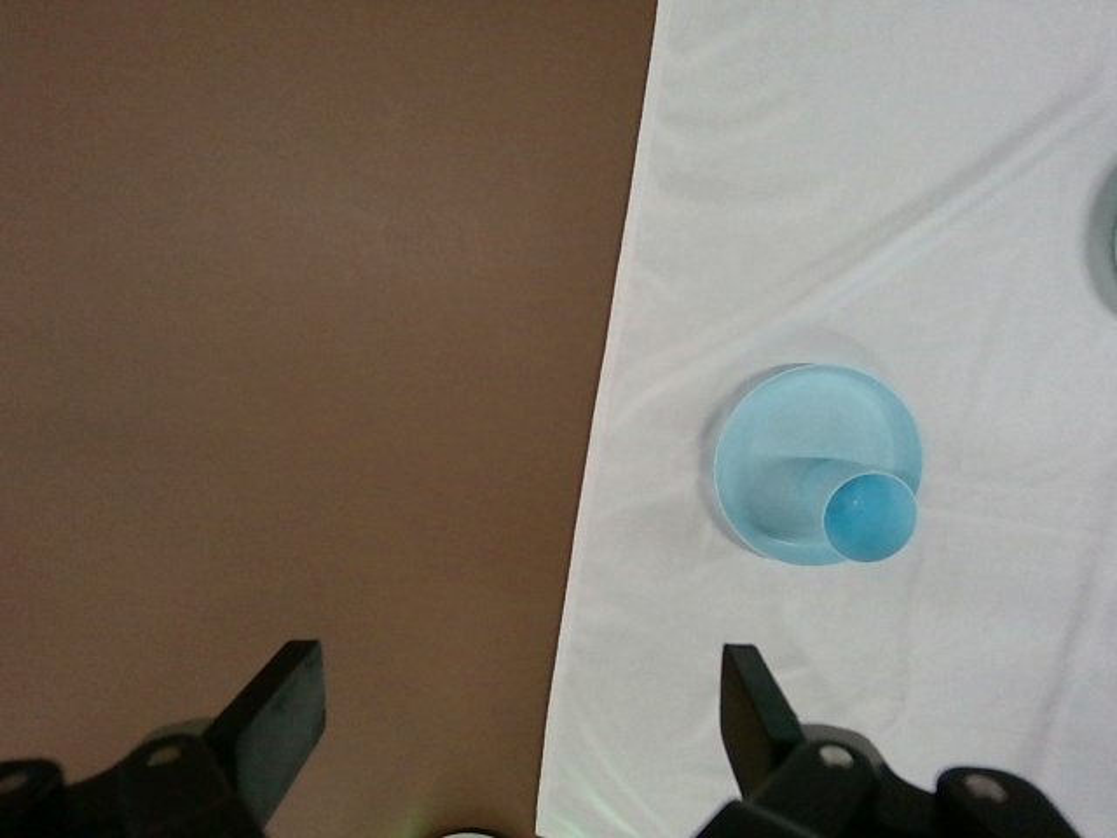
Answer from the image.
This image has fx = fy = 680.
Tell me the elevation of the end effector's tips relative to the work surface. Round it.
The drop is 46 cm.
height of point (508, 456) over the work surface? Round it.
It's 0 cm up.
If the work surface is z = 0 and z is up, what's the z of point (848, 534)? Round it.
It's 7 cm up.
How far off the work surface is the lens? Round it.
The camera is at 61 cm.
